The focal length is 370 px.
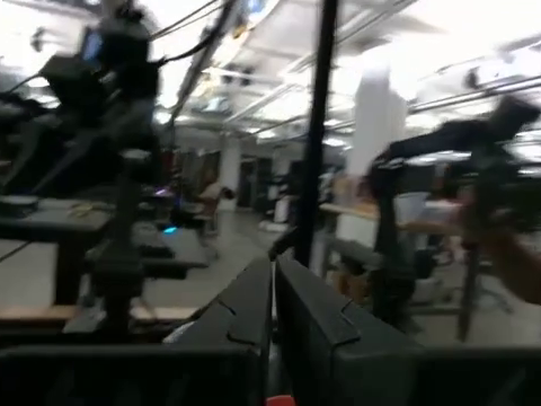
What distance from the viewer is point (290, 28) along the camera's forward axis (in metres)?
4.280

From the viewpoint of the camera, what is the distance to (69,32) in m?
4.075

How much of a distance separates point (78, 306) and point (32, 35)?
4693 millimetres

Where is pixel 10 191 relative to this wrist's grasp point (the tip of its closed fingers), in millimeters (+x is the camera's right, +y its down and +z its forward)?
(-239, -31, 204)

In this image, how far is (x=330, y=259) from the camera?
155.18 inches

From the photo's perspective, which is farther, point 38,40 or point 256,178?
point 256,178

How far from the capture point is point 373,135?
4190mm

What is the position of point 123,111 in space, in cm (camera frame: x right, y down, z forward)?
(-16.0, -10.0, 38.4)

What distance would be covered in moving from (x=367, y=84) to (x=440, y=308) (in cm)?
248.8

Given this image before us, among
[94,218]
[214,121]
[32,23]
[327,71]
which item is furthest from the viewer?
[214,121]

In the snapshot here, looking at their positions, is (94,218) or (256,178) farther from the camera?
(256,178)

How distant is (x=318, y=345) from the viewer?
0.215ft

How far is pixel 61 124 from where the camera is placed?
360mm

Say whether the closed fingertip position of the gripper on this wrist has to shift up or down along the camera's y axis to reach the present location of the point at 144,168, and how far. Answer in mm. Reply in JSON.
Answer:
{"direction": "up", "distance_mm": 56}

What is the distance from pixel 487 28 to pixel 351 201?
6.980ft

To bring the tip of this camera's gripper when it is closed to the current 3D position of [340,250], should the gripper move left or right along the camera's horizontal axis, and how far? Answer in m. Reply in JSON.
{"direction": "right", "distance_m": 0.687}

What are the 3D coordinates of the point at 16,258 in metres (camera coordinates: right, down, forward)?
(-2.625, 0.576, 3.534)

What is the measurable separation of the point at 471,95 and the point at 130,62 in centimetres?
473.7

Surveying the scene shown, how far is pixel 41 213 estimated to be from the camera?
41.92 inches

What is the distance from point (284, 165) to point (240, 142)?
75.5 cm

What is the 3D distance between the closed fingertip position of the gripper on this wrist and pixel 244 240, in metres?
5.022

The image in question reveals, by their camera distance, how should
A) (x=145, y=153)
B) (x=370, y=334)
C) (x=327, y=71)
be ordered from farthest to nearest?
1. (x=327, y=71)
2. (x=145, y=153)
3. (x=370, y=334)

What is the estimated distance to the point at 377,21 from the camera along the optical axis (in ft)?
12.007

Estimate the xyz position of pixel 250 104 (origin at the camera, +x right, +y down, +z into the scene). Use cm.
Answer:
(-30.7, -148.4, 551.0)

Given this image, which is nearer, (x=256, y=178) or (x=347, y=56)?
(x=347, y=56)

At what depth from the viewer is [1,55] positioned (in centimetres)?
413.7

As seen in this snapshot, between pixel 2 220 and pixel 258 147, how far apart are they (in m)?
4.764
